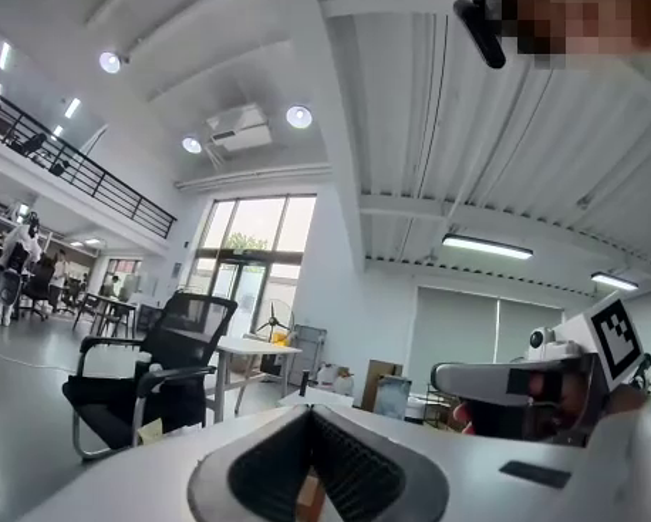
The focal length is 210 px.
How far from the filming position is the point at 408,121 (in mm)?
1578

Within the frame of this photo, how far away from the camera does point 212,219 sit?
5.732 meters

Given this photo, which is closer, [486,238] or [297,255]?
[486,238]

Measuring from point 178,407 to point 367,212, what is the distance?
2424mm

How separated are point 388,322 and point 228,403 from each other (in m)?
2.921

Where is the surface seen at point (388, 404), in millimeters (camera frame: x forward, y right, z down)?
(2708, 989, 2106)

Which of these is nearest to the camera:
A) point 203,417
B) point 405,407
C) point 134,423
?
point 134,423

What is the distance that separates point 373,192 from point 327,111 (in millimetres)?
1219

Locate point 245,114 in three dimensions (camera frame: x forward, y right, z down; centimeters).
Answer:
(424.4, -168.1, -328.7)

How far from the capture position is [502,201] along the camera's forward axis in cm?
202.7

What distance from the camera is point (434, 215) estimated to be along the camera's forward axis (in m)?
2.264

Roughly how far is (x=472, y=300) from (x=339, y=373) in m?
2.858

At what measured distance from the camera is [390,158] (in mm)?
1975

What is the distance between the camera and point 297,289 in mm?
4246

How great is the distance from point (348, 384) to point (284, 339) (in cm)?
145.3

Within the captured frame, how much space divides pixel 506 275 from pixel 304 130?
513.5cm

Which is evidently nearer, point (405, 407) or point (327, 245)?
point (405, 407)

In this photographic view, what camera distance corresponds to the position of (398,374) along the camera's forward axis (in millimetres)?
3281

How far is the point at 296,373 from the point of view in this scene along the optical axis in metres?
3.514

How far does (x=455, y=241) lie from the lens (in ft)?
7.785

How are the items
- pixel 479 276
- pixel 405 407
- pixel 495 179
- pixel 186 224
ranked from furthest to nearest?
1. pixel 186 224
2. pixel 479 276
3. pixel 405 407
4. pixel 495 179

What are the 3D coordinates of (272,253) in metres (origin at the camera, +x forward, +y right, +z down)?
(4.864, -1.215, -0.179)

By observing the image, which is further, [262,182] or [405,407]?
[262,182]
